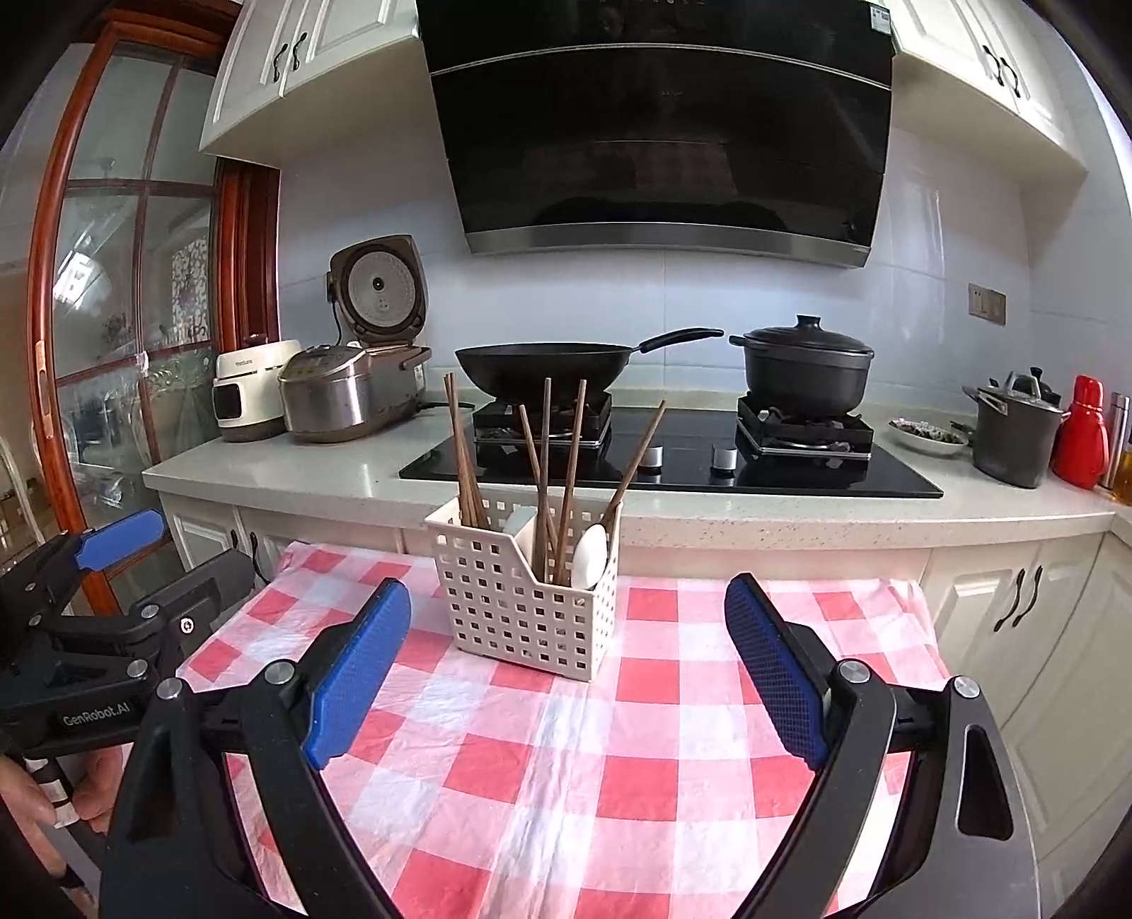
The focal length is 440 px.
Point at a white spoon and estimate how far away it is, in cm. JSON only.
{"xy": [591, 555], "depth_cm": 31.9}
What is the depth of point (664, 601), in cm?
46.9
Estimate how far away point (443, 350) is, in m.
1.073
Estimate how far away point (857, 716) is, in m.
0.058
